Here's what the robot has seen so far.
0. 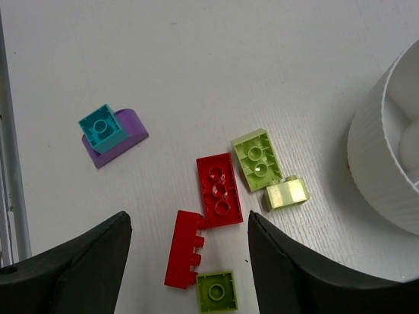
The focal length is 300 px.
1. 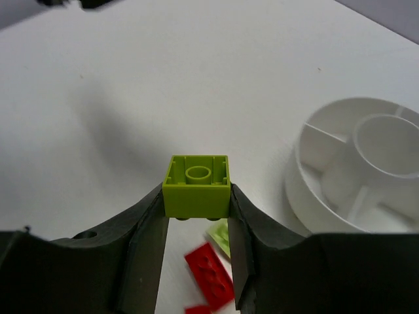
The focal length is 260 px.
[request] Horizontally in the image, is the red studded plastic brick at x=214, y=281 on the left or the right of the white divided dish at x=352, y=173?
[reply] left
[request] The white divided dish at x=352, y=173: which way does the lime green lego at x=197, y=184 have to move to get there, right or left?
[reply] right
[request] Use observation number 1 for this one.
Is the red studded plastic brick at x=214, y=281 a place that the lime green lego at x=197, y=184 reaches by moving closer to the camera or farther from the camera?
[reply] farther
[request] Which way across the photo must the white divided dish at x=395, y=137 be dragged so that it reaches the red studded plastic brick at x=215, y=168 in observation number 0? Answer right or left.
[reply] left
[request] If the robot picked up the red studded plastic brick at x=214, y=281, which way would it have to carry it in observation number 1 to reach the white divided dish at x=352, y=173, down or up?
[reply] up
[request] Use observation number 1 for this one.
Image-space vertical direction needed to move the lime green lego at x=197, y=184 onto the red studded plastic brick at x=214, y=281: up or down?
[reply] down
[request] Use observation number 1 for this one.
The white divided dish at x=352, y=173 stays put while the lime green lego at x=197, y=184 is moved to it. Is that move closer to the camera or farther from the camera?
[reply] farther
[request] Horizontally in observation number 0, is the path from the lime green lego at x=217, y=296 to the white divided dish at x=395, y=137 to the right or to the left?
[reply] right
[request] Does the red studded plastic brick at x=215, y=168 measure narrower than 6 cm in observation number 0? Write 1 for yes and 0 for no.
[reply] 1
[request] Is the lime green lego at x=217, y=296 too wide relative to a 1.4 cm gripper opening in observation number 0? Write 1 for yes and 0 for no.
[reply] 1
